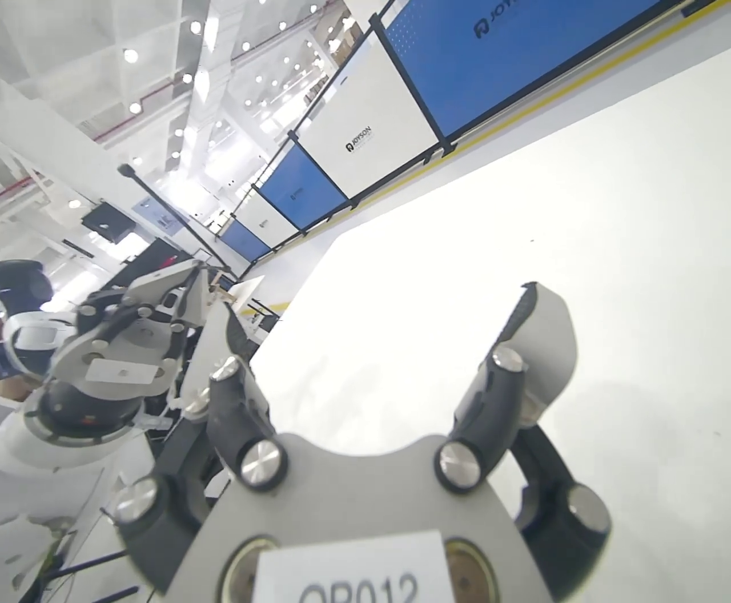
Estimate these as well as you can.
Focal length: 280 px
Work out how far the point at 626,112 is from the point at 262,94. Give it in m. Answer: Approx. 6.972 m
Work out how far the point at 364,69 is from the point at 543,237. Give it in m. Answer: Approx. 2.471 m
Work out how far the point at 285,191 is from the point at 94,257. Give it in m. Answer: Approx. 3.936 m
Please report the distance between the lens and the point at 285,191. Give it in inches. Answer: Approx. 135.0 in
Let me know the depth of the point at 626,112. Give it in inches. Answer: Approx. 11.5 in
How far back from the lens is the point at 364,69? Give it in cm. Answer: Approx. 203.6 cm
